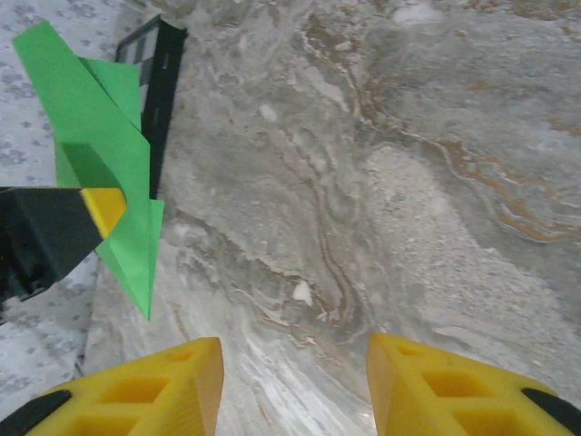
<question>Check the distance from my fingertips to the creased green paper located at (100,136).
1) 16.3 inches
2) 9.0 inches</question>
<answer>2</answer>
